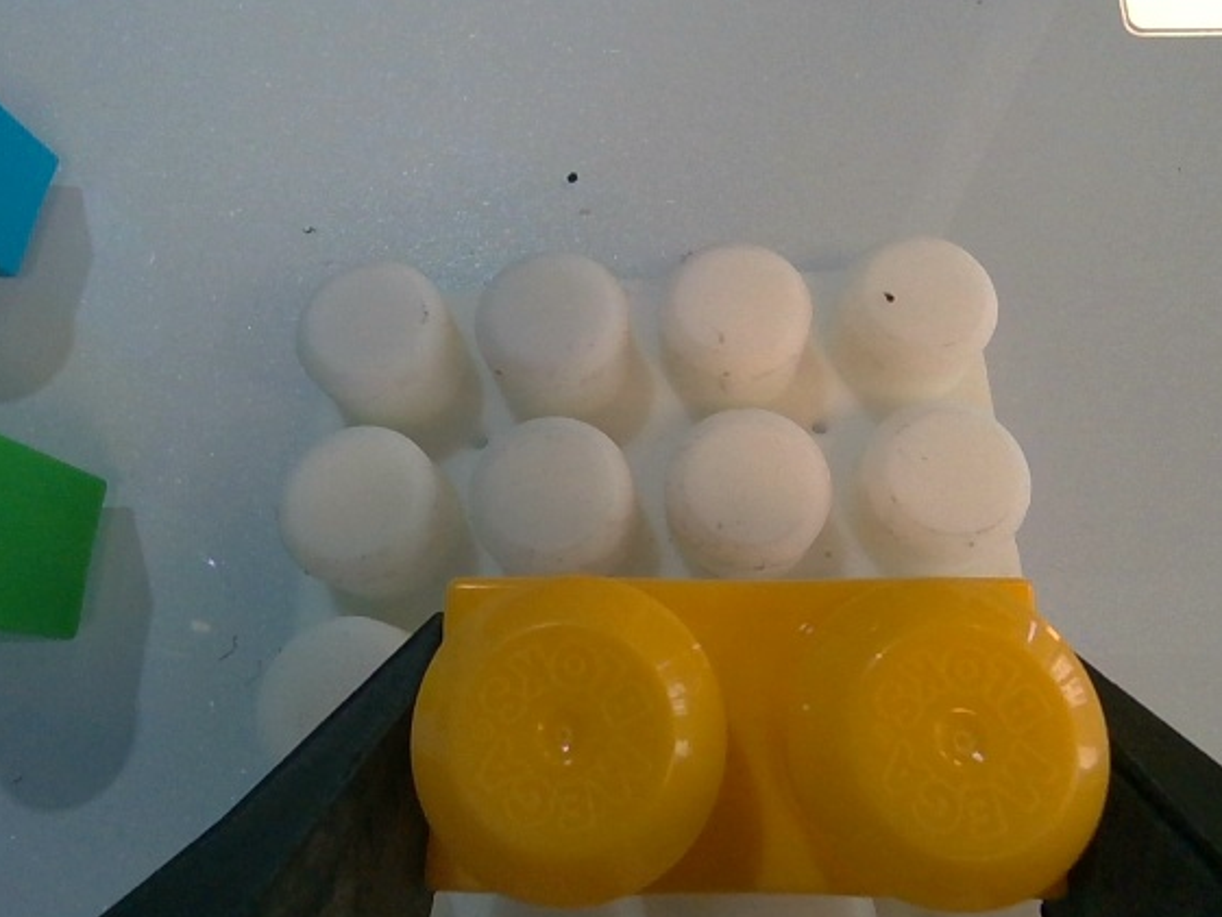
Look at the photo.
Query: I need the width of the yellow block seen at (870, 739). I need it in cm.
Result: 2.8 cm.
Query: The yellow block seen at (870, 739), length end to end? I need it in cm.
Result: 5.7 cm.
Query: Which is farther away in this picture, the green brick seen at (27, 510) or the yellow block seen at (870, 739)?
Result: The green brick.
